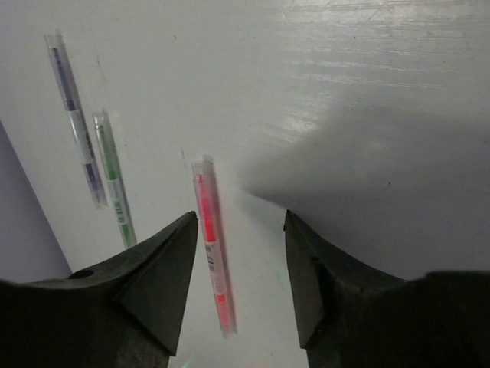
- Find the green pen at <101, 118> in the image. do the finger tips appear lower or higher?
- Lower.
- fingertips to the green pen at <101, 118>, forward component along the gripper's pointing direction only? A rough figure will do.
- 10 cm.
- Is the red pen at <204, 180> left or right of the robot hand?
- Left.
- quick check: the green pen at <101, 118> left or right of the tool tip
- Left.
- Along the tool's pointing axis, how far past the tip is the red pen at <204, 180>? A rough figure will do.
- 3 cm.
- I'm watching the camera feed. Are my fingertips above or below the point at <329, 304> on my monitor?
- Above.
